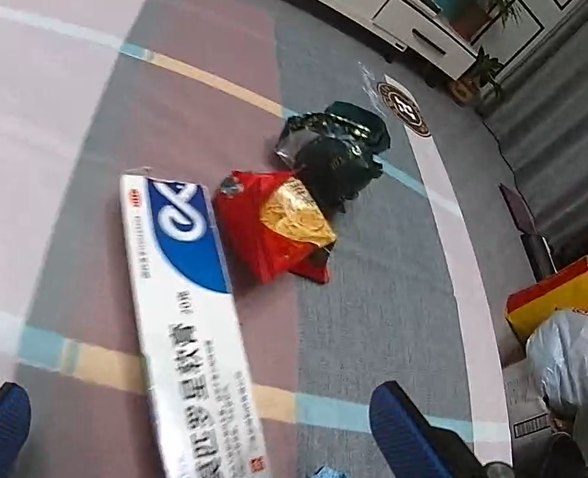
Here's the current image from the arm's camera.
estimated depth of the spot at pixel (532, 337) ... 100.1 centimetres
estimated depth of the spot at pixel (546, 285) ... 123.1 centimetres
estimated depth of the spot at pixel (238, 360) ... 14.9 centimetres
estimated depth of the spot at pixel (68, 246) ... 15.4 centimetres
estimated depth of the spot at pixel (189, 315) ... 14.7 centimetres
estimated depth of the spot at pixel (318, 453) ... 17.3 centimetres
